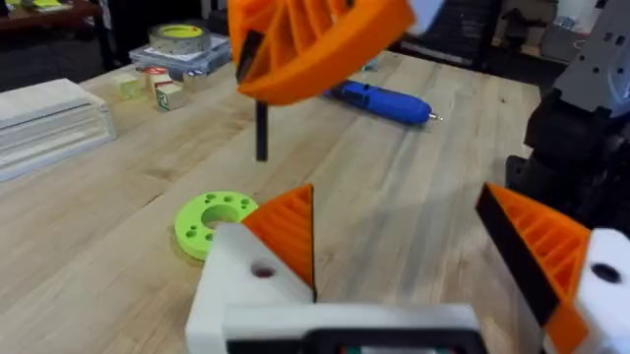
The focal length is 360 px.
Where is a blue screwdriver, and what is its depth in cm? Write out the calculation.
Location: (392, 104)
Opposite edges: (379, 115), (386, 89)
Size in the image = sqrt((386 - 379)**2 + (115 - 89)**2) = 27 px
Actual size ~ 4.5 cm
Distance = focal length * actual size / size in the image = 360 * 4.5 / 27 = 60.0 cm
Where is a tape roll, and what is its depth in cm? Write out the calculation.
Location: (173, 38)
Opposite edges: (150, 38), (210, 38)
Size in the image = 210 - 150 = 60 px
Actual size ~ 10.8 cm
Distance = focal length * actual size / size in the image = 360 * 10.8 / 60 = 64.8 cm
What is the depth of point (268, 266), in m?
0.134
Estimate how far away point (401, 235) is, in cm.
40.3
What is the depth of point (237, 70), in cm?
12.8
